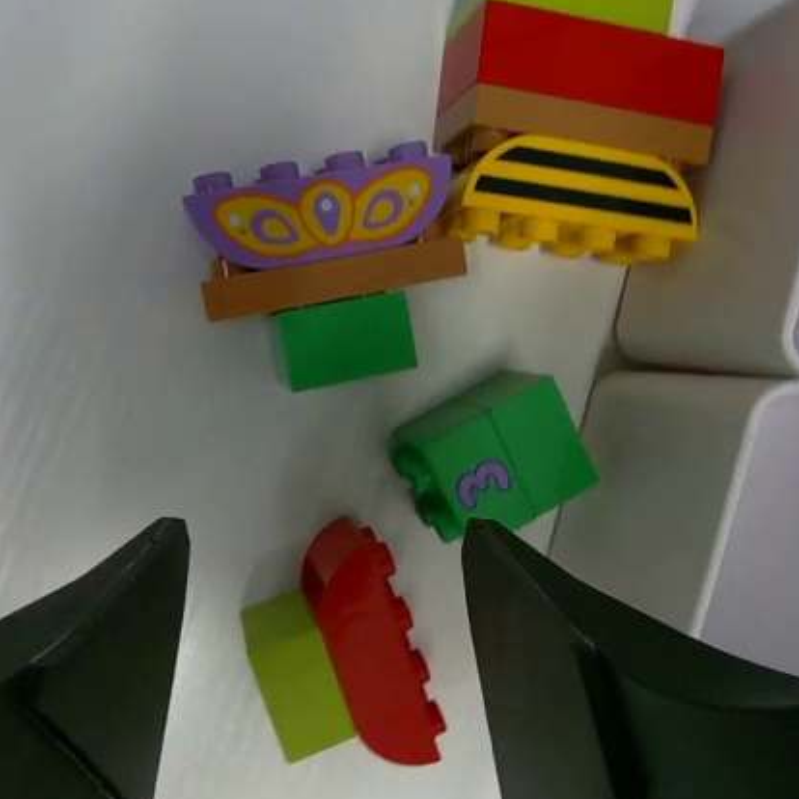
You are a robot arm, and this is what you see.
Looking at this photo, which side of the small green lego near (496, 454) holds the purple lego near (290, 219), left or right?
Left.

Which direction, right or left, must x grow across the image so that the small green lego near (496, 454) gets a larger x than the purple lego near (290, 219)?
Right.

Turn the image a quarter turn counterclockwise. Which of the purple lego near (290, 219) or the small green lego near (496, 454) would then be further left?
The purple lego.

